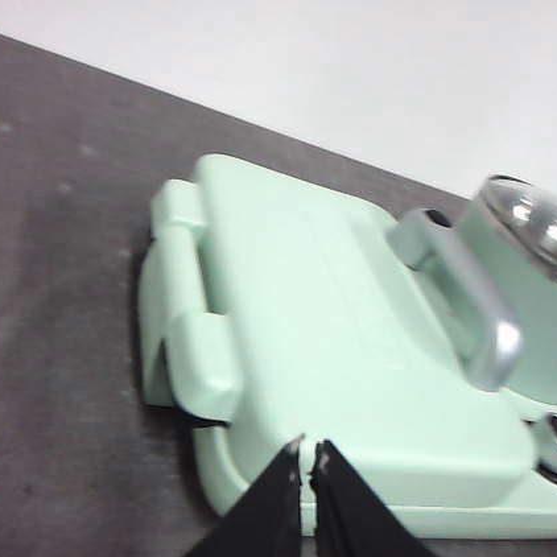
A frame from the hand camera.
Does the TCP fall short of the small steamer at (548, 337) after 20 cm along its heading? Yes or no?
yes
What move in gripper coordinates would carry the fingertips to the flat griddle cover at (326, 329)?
right: 0.008 m, then down: 0.043 m, then forward: 0.182 m
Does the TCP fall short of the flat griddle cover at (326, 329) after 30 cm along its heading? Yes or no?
no
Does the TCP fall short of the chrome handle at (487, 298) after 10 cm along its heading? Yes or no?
yes
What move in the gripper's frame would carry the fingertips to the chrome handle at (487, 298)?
right: 0.099 m, then down: 0.036 m, then forward: 0.212 m
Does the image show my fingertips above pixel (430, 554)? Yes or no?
yes
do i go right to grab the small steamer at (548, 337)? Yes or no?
yes
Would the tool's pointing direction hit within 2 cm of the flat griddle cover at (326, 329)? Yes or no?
no
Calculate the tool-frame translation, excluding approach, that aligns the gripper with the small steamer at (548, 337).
right: 0.154 m, then down: 0.077 m
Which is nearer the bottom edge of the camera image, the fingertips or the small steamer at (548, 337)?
the fingertips
